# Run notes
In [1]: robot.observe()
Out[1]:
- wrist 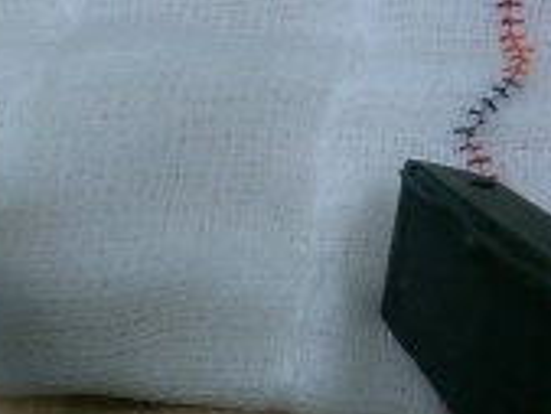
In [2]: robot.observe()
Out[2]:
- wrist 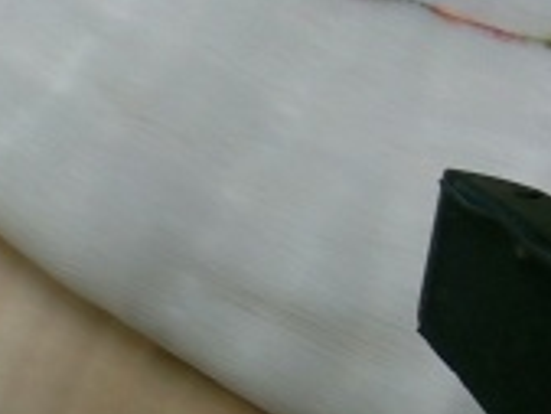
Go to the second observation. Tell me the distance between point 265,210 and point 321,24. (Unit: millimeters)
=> It's about 55 mm.
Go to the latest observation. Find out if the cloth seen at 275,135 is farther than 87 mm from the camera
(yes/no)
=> yes
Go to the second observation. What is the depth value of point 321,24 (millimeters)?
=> Close to 188 mm.
